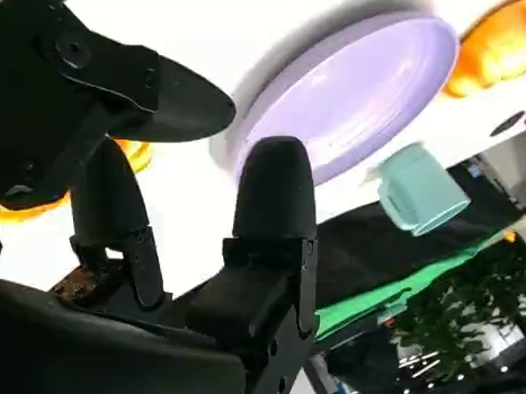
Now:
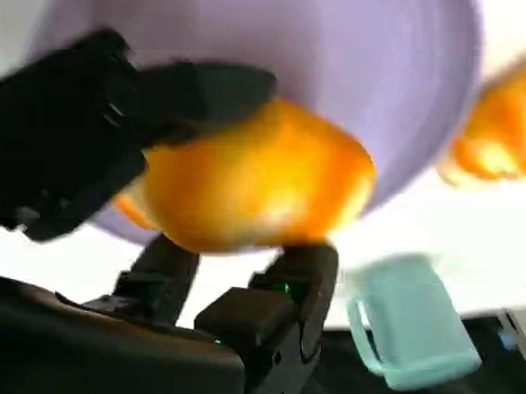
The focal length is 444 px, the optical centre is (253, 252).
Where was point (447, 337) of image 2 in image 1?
[448, 194]
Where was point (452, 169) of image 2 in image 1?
[441, 96]
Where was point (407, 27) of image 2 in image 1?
[414, 39]
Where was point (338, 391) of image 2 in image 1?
[357, 251]
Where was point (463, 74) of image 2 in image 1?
[448, 55]
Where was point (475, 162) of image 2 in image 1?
[454, 91]
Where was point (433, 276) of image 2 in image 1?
[428, 154]
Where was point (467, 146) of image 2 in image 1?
[450, 83]
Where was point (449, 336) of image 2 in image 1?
[449, 193]
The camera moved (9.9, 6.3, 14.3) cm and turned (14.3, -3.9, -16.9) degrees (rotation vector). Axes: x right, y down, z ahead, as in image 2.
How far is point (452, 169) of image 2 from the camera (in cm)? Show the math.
In image 1: (441, 96)
Lens distortion: small
Without the rotation = (441, 96) rotated by (-14.3, 3.9, 16.9) degrees = (491, 272)
Parallax in y = 272 - 169 = 103 px
Pixels from centre = 272 - 252 = 20 px
Depth = (focal length × move down - pixels from centre × move ahead) / parallax = (444 × 6.3 - 20 × 14.3) / 103 = (2797.2 - 286) / 103 = 2511.2 / 103 = 24.4 cm
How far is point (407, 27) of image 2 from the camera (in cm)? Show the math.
In image 1: (414, 39)
Lens distortion: small
Without the rotation = (414, 39) rotated by (-14.3, 3.9, 16.9) degrees = (474, 214)
Parallax in y = 214 - 27 = 187 px
Pixels from centre = 214 - 252 = -38 px
Depth = (focal length × move down - pixels from centre × move ahead) / parallax = (444 × 6.3 - (-38) × 14.3) / 187 = (2797.2 - (-543.4)) / 187 = 3340.6 / 187 = 17.9 cm
